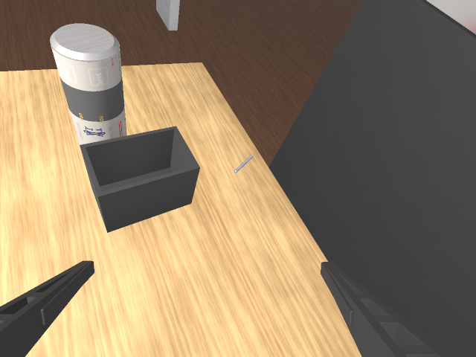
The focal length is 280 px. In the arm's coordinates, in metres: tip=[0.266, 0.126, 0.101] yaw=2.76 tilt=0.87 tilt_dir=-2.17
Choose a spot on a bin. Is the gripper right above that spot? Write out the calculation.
Bin: pixel (137, 166)
Where the gripper would land if lowered vertically: (172, 335)
Error right in the picture: about -0.061 m
Error up in the picture: about 0.161 m
Picture right, in the arm's axes = (cos(yaw), sin(yaw)) = (cos(2.76), sin(2.76)) = (-0.928, 0.372)
Picture up, in the arm's axes = (-sin(yaw), cos(yaw)) = (-0.372, -0.928)
Move = error right * picture right + error up * picture up = -0.061 * (-0.928, 0.372) + 0.161 * (-0.372, -0.928) = (-0.003, -0.172) m
New position = tip + move = (0.266, 0.126) + (-0.003, -0.172) = (0.263, -0.046) m
Distance to move = sqrt((-0.003)^2 + (-0.172)^2) = 0.172 m
Lined up (within 0.02 m)? 0.172 >= 0.02, so no
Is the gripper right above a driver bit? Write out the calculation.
Driver bit: pixel (243, 163)
Where the gripper would land if lowered vertically: (172, 335)
Error right in the picture: about 0.066 m
Error up in the picture: about 0.204 m
Picture right, in the arm's axes = (cos(yaw), sin(yaw)) = (cos(2.76), sin(2.76)) = (-0.928, 0.372)
Picture up, in the arm's axes = (-sin(yaw), cos(yaw)) = (-0.372, -0.928)
Move = error right * picture right + error up * picture up = 0.066 * (-0.928, 0.372) + 0.204 * (-0.372, -0.928) = (-0.137, -0.165) m
New position = tip + move = (0.266, 0.126) + (-0.137, -0.165) = (0.129, -0.039) m
Distance to move = sqrt((-0.137)^2 + (-0.165)^2) = 0.214 m
Lined up (within 0.02 m)? 0.214 >= 0.02, so no
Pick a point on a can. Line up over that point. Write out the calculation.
Can: pixel (91, 80)
Where the gripper would land if lowered vertically: (172, 335)
Error right in the picture: about -0.101 m
Error up in the picture: about 0.177 m
Picture right, in the arm's axes = (cos(yaw), sin(yaw)) = (cos(2.76), sin(2.76)) = (-0.928, 0.372)
Picture up, in the arm's axes = (-sin(yaw), cos(yaw)) = (-0.372, -0.928)
Move = error right * picture right + error up * picture up = -0.101 * (-0.928, 0.372) + 0.177 * (-0.372, -0.928) = (0.028, -0.202) m
New position = tip + move = (0.266, 0.126) + (0.028, -0.202) = (0.294, -0.076) m
Distance to move = sqrt(0.028^2 + (-0.202)^2) = 0.204 m
Lined up to begin with (within 0.02 m)? 0.204 >= 0.02, so no
